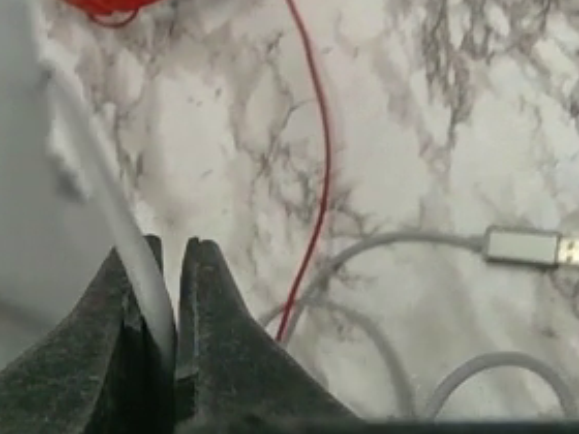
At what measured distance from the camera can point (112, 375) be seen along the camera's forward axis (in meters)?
0.087

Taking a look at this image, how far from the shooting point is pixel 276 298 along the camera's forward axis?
1.663ft

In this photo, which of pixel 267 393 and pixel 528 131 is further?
pixel 528 131

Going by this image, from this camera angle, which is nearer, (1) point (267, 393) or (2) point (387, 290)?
(1) point (267, 393)

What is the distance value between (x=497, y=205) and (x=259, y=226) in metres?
0.136

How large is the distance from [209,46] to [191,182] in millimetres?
94

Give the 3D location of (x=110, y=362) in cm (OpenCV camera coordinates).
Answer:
(-1.8, 1.5, 9.0)

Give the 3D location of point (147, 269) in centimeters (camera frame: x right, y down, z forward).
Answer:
(-2.0, 0.7, 12.3)

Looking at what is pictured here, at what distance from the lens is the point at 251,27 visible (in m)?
0.568

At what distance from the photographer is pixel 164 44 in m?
0.599

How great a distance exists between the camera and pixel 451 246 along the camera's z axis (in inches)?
18.53

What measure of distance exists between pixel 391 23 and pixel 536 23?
8.2 cm

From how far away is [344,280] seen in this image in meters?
0.491

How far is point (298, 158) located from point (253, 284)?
78 mm

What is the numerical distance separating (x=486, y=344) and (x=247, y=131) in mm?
193

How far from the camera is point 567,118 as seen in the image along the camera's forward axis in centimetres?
46.3

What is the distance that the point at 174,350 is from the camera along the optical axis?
0.319ft

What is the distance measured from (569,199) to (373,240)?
0.102 metres

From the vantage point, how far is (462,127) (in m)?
0.486

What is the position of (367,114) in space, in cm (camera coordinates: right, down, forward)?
(4.3, -5.9, 51.4)
